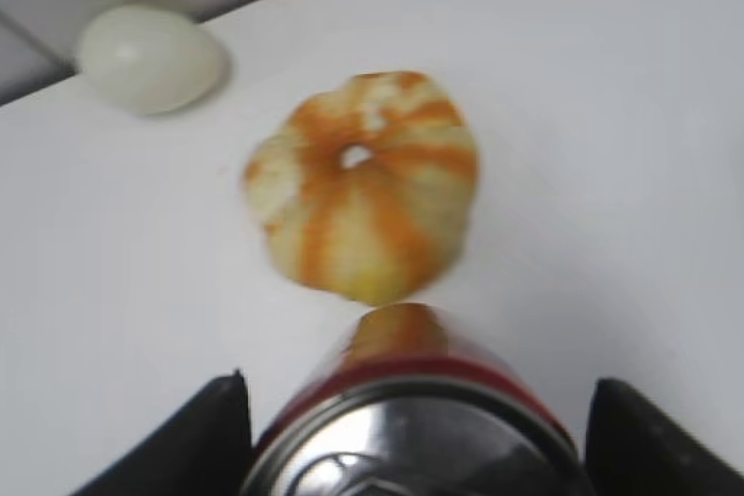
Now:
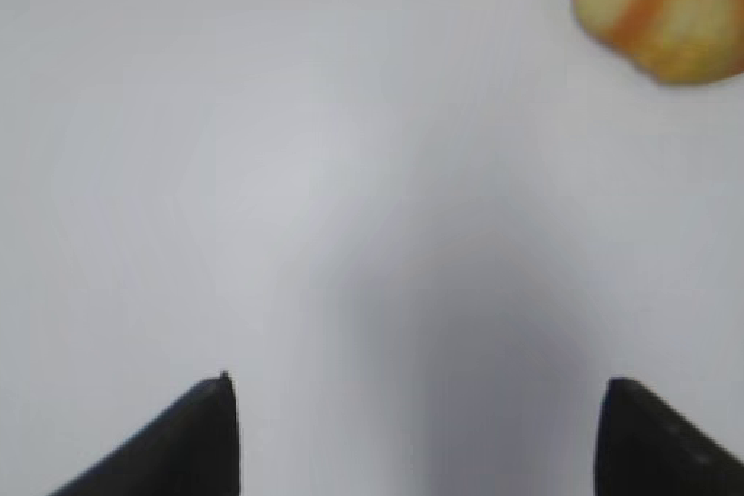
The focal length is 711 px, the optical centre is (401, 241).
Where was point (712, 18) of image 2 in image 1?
[368, 254]
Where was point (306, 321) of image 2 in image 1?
out of view
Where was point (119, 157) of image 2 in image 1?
out of view
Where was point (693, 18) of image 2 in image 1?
[354, 258]
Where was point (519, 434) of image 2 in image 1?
out of view
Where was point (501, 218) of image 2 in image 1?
hidden
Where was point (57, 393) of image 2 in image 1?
out of view
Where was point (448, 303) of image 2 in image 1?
out of view
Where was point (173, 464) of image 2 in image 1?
on the gripper
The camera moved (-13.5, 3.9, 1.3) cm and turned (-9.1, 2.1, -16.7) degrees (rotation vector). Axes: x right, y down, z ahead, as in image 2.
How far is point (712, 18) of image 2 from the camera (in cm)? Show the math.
Match in image 1: (368, 254)
Lens distortion: small
With the camera's turn undone = (368, 254) rotated by (9.1, -2.1, 16.7) degrees = (356, 128)
Disparity in x = 356 - 712 = -356 px
Pixels from centre = 356 - 401 = -45 px
Depth = (focal length × move right - pixels from centre × move ahead) / disparity = (711 × (-13.5) - (-45) × 1.3) / (-356) = (-9598.5 - (-58.5)) / (-356) = -9540 / (-356) = 26.8 cm
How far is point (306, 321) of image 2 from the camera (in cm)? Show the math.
Match in image 1: out of view, so can't triangulate
Estimated depth ≈ 31.1 cm
